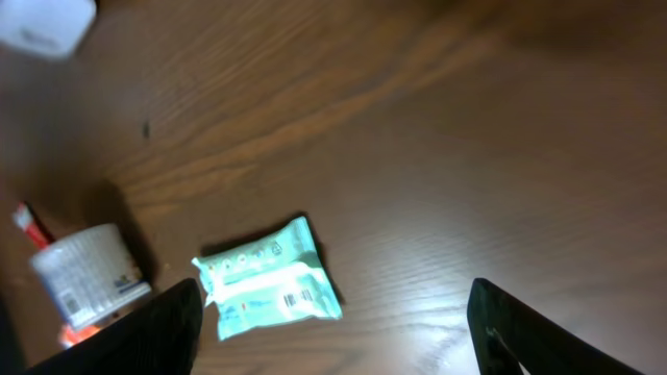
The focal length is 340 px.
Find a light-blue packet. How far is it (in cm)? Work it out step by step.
Pixel: (265, 281)
Edge pixels: (249, 243), (280, 324)
Size in pixels = √((280 − 249)² + (324 − 243)²) = 87 px
True size ≈ 7.5 cm
Distance = focal length × true size / size in pixels = 340 × 7.5 / 87 = 29.3 cm
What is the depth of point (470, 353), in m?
0.249
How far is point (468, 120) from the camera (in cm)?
22.3
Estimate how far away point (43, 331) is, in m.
0.494
